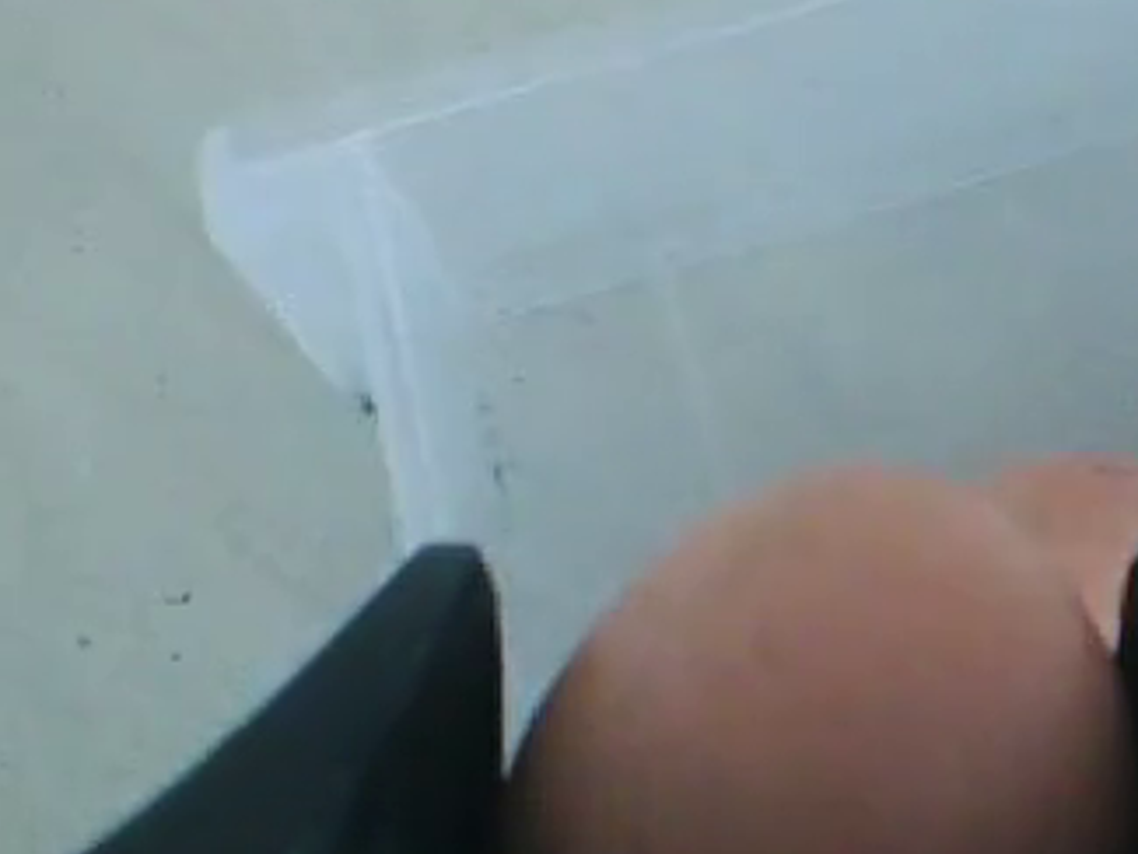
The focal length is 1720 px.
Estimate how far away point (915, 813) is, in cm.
9.3
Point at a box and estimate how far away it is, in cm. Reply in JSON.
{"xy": [1062, 176], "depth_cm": 32.9}
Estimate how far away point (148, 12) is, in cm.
35.9
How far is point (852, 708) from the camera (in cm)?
9.6
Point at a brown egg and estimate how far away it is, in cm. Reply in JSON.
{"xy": [821, 841], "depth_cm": 9.2}
